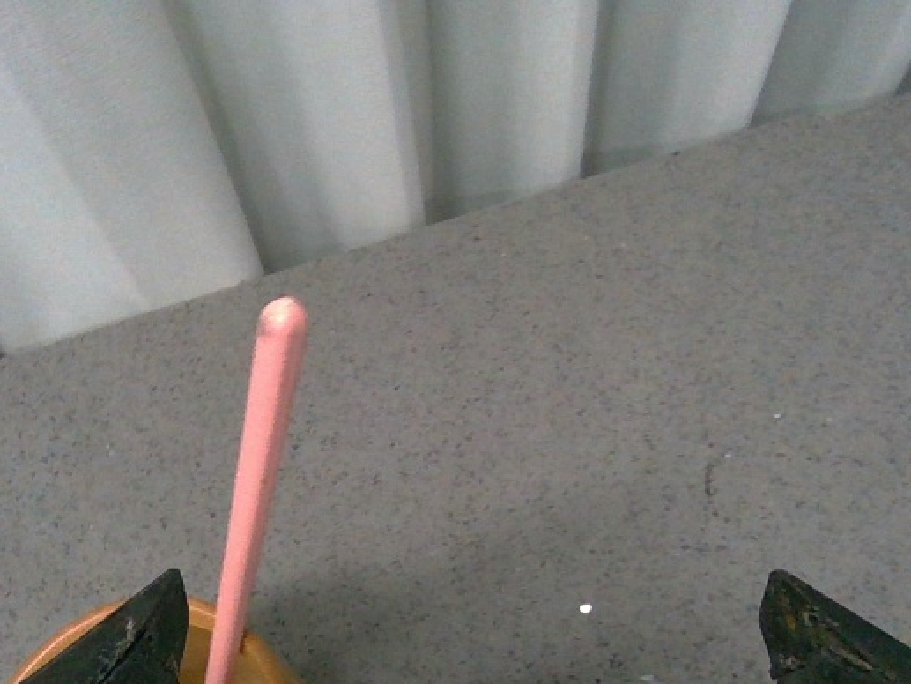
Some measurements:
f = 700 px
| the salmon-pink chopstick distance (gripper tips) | 0.05 meters. |
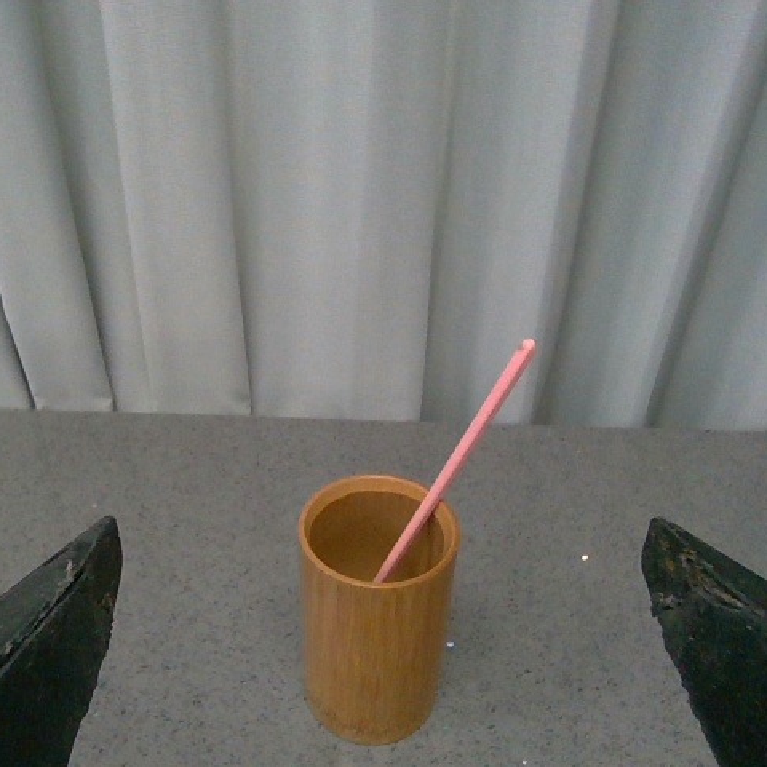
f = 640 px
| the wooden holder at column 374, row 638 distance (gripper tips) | 0.22 meters. |
